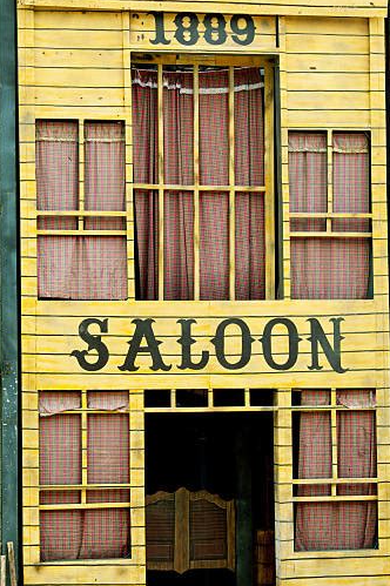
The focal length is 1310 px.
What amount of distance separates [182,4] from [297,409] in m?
5.14

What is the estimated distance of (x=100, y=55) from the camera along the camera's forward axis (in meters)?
15.9

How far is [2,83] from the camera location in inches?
622

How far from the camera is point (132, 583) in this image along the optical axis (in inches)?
611

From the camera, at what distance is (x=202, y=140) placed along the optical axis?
16351 mm

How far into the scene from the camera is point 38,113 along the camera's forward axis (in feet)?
51.8

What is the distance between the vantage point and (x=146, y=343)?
15883mm

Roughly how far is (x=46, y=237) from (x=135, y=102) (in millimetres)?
2059

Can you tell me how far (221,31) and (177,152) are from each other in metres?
1.57

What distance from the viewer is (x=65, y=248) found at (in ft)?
52.1

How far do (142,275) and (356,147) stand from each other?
3157 millimetres

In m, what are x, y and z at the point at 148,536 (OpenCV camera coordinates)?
(-0.62, 3.25, 17.48)

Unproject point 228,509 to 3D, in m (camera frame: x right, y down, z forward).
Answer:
(0.45, 2.93, 17.77)

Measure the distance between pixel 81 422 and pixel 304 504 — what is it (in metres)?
2.94

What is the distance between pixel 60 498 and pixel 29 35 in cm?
555

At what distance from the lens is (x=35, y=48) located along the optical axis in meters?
15.8

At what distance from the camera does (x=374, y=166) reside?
1656 cm

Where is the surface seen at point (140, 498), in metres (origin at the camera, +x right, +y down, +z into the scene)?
(-0.65, 2.46, 15.65)
